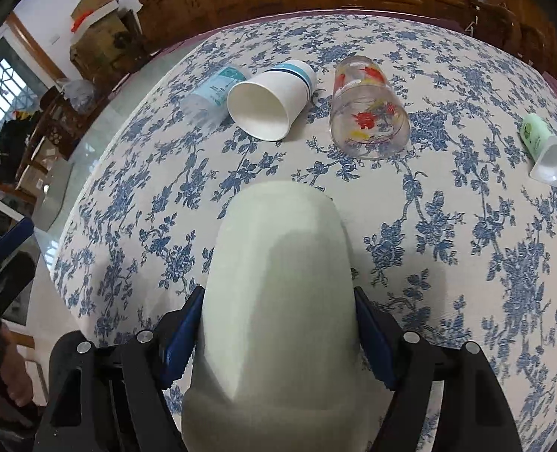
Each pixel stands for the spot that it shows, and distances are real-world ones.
<question>Could you work out the distance between point 195,114 and point 369,51? A rough figure will do. Reply in plain English.</question>
<answer>Estimated: 28cm.</answer>
<question>I want to know how far the white paper cup at pixel 270,103 is from the camera. A rough figure will do. Reply in plain English.</question>
<answer>Roughly 19cm from the viewpoint.</answer>
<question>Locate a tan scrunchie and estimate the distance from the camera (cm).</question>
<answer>I can't find the tan scrunchie in this picture.</answer>
<question>Work out how far point 111,223 is from the camera's viewpoint. A rough figure will do. Reply in plain English.</question>
<answer>Roughly 25cm from the viewpoint.</answer>
